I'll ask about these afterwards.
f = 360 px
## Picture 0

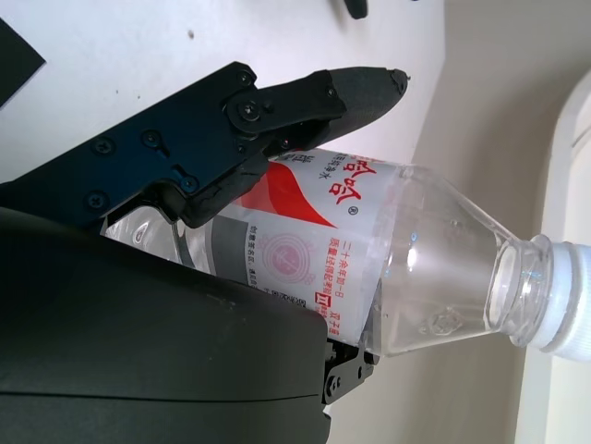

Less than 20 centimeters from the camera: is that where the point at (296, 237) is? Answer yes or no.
yes

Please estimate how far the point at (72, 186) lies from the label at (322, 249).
It comes to 5.7 centimeters.

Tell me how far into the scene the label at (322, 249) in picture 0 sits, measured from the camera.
About 9.4 centimeters.

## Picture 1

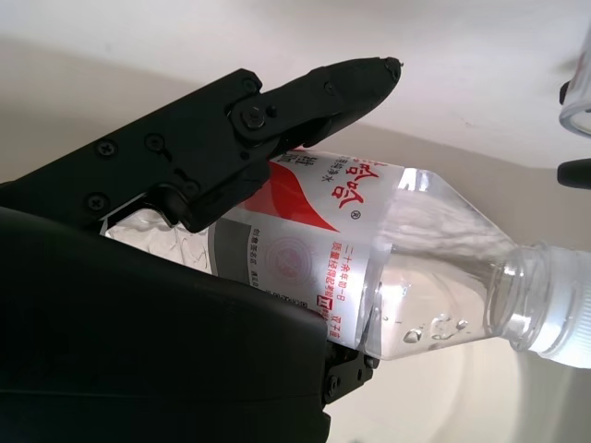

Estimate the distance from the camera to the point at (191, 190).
It's 7.5 centimeters away.

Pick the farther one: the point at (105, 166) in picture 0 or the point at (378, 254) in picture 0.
The point at (378, 254) in picture 0 is deeper.

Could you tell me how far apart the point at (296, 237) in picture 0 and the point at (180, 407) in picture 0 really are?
Somewhere around 4.9 centimeters.

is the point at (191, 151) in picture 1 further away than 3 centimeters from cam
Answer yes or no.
yes

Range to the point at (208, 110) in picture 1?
About 7.8 centimeters from the camera.

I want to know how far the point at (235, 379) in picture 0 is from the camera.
Maybe 7.0 centimeters.

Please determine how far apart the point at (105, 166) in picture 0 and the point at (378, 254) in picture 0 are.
The distance is about 6.3 centimeters.

